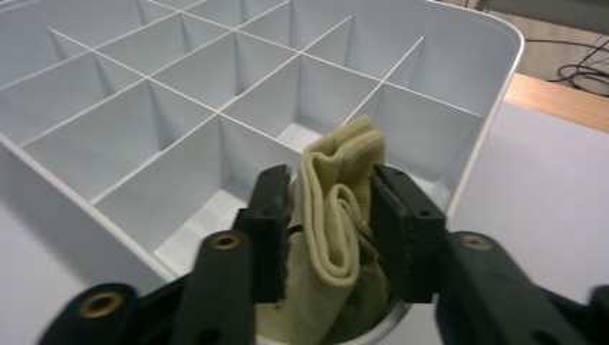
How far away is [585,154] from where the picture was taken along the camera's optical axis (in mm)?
233

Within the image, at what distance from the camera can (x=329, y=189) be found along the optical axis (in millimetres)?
92

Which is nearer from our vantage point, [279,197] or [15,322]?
[279,197]

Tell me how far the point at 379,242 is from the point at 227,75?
0.687 ft

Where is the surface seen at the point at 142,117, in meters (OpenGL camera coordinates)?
(-0.105, 0.036, -0.202)

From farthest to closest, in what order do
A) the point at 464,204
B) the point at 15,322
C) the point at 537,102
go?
the point at 537,102 > the point at 464,204 > the point at 15,322

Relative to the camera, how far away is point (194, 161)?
17.0 centimetres

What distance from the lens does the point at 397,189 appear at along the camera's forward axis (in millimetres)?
82

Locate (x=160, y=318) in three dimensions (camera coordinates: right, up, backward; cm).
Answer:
(-2.8, -2.9, -6.1)

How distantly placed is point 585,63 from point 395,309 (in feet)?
7.406

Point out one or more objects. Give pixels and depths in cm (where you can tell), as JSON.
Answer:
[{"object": "folded pale-yellow cloth", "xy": [333, 237], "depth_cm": 7.8}, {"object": "white divided tray", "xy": [496, 94]}]

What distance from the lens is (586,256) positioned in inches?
7.11

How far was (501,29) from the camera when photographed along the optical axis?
0.649ft

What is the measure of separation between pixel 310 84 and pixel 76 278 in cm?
18.3

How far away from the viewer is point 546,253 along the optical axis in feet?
0.594

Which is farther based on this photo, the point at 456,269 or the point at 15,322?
the point at 15,322

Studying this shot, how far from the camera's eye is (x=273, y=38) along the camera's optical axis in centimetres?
27.9

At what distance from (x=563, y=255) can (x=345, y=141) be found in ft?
0.569
